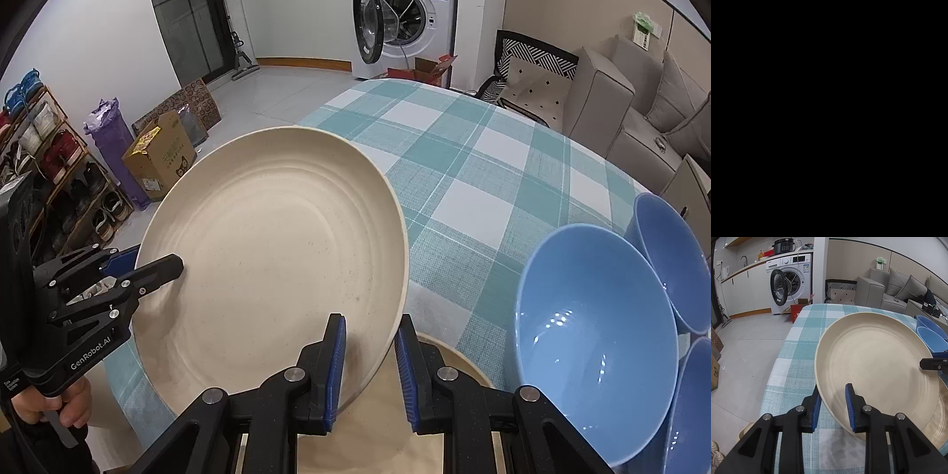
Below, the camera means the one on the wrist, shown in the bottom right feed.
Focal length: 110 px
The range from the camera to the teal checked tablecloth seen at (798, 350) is 279 millimetres.
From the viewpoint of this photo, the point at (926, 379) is 130 millimetres away.
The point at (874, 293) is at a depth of 999 millimetres.
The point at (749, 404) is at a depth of 567 millimetres.
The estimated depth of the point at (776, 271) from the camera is 853 millimetres.
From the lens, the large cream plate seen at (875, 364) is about 150 millimetres away.
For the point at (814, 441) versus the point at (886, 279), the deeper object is the point at (886, 279).
